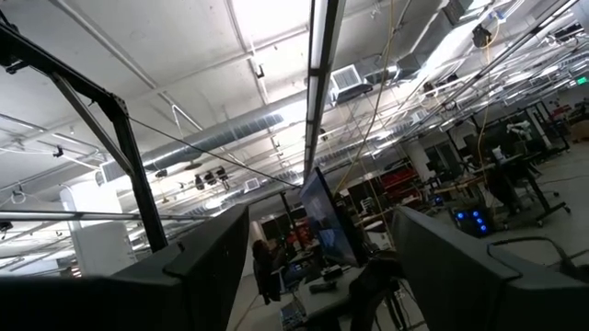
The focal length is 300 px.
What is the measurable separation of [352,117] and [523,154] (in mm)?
2638

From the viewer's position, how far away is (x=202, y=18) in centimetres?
246.5

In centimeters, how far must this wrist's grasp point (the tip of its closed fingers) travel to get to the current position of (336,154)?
549.9

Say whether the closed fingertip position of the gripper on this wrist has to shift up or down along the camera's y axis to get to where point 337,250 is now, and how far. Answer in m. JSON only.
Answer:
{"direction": "down", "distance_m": 0.365}

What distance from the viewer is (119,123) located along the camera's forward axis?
855 mm

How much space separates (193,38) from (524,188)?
5214mm

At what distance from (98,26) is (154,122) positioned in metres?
1.428

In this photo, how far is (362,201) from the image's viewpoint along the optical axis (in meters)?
5.346

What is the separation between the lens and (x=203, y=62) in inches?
115.36

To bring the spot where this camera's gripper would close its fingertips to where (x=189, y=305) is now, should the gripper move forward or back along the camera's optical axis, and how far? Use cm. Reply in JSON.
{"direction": "back", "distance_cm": 4.9}

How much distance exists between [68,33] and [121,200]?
92.85 inches

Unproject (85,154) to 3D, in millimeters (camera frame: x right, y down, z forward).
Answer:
(-2471, -151, 3500)

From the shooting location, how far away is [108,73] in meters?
2.610

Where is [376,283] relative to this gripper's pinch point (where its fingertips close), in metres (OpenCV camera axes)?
(0.158, 0.221, 0.502)

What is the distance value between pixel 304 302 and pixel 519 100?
5.873 metres

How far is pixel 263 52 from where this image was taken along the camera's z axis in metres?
3.109

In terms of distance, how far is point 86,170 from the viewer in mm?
3568

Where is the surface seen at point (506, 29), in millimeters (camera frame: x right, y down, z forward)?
(3214, -2076, 4487)

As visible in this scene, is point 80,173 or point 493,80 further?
point 493,80

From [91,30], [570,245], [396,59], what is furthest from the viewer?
[396,59]

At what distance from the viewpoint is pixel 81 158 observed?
3507 mm

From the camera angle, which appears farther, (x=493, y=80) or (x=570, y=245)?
(x=493, y=80)

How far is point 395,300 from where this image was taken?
1.600 meters

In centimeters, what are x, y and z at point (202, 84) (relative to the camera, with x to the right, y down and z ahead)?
(-99.8, -89.2, 322.1)

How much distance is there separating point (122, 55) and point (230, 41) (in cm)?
93.1

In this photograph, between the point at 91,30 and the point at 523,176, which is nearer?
the point at 91,30

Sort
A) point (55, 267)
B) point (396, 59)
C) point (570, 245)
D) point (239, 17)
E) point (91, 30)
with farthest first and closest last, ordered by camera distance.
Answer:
1. point (55, 267)
2. point (396, 59)
3. point (570, 245)
4. point (239, 17)
5. point (91, 30)
